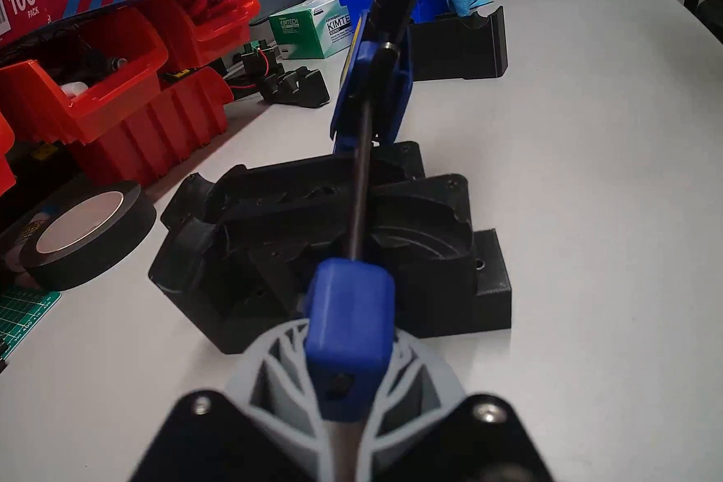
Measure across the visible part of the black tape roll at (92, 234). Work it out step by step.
Actual size ≈ 10.2 cm
Edge pixels: (33, 277), (147, 197)
Apparent size = √((147 − 33)² + (277 − 197)²) = 139 px
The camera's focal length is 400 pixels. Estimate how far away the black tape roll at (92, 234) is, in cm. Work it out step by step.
Depth = focal length × actual size / apparent size = 400 × 10.2 / 139 = 29.4 cm
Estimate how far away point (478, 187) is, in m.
0.235
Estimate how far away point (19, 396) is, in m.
0.193
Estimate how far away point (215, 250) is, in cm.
15.5
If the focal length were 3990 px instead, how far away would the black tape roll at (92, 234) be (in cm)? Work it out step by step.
Depth = focal length × actual size / apparent size = 3990 × 10.2 / 139 = 292.8 cm
